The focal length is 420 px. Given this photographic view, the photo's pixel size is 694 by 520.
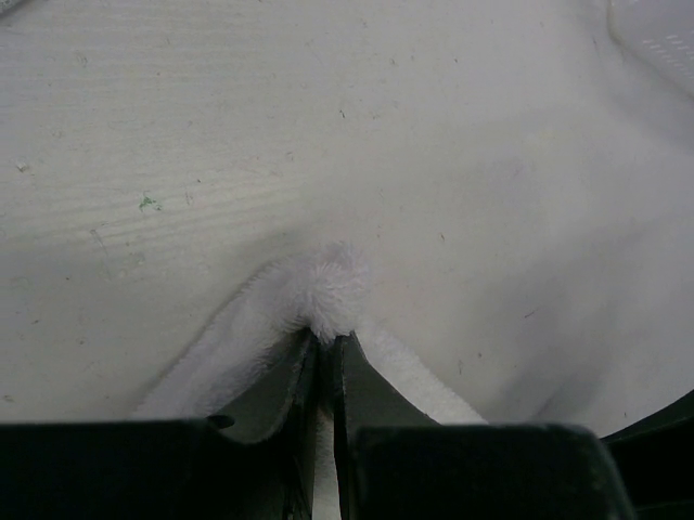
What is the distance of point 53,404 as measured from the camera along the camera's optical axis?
0.120 metres

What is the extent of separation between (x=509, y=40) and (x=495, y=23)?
0.014 meters

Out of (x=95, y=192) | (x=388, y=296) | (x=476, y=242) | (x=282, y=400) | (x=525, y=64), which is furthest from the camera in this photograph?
(x=525, y=64)

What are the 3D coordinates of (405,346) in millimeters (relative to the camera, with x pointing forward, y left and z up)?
(192, -23, -38)

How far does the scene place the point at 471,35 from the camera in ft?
0.736

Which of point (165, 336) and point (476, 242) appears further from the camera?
point (476, 242)

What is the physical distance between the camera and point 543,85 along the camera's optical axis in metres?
0.260

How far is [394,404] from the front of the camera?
0.082m

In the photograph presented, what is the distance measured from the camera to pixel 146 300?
0.440ft

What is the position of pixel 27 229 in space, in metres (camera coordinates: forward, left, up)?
(0.118, 0.092, 0.010)

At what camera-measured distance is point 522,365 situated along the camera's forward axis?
24.1cm

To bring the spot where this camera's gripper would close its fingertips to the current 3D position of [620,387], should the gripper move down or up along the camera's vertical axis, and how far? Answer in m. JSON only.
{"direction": "down", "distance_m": 0.066}

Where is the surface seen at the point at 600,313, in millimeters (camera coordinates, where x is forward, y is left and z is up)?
(292, -171, -35)

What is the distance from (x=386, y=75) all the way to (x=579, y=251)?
17.8 cm

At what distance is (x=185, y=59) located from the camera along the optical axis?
0.143 m

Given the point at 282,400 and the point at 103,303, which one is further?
the point at 103,303

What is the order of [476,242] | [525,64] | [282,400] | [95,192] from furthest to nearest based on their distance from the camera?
[525,64] → [476,242] → [95,192] → [282,400]

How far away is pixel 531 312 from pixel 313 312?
0.521 feet

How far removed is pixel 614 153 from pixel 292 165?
26.4 centimetres

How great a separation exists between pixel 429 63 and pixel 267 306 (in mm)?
145

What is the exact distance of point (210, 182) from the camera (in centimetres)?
14.6

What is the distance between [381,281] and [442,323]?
0.043 meters

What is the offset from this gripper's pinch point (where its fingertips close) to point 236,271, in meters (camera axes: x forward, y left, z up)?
(0.003, 0.034, 0.022)

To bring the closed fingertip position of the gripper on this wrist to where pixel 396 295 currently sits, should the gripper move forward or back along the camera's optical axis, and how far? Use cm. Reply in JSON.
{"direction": "forward", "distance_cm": 4.2}

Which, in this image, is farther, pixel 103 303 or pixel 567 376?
pixel 567 376

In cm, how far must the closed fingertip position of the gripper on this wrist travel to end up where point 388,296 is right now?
4.7

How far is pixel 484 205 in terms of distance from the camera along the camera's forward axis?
0.226 meters
